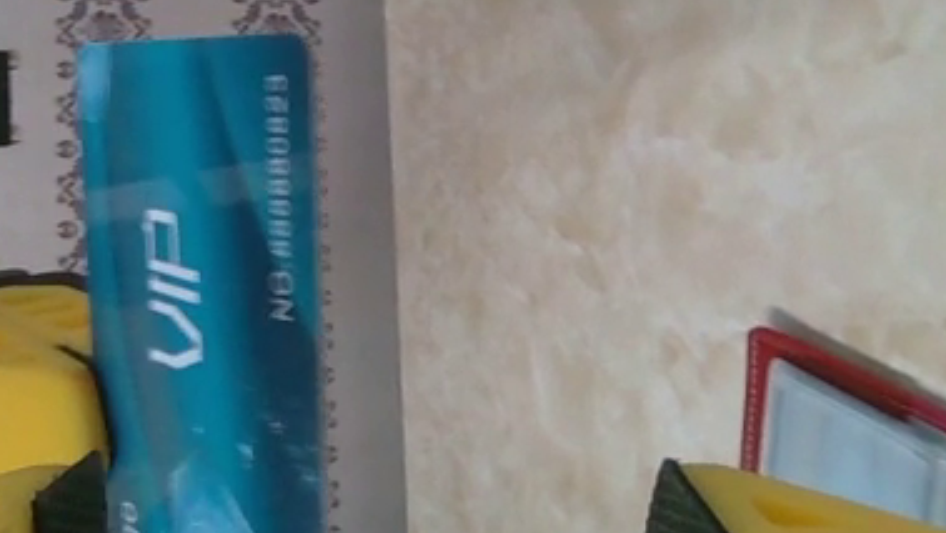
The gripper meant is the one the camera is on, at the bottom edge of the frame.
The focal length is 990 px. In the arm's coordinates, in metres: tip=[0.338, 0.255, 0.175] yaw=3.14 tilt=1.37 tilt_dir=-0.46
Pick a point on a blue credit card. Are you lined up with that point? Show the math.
Blue credit card: pixel (198, 123)
Where the gripper would land if it went straight down: right of the picture
Gap right in the picture ≈ -0.032 m
Gap up in the picture ≈ 0.038 m
Picture right, in the arm's axes = (cos(yaw), sin(yaw)) = (cos(3.14), sin(3.14)) = (-1.000, 0.002)
Picture up, in the arm's axes = (-sin(yaw), cos(yaw)) = (-0.002, -1.000)
Move = gap right · picture right + gap up · picture up = -0.032 · (-1.000, 0.002) + 0.038 · (-0.002, -1.000) = (0.032, -0.038) m
Goal = tip + move = (0.338, 0.255) + (0.032, -0.038) = (0.370, 0.217) m
Length of the move = √(0.032² + (-0.038)²) = 0.050 m
Lined up (within 0.02 m)? 0.050 ≥ 0.02, so no
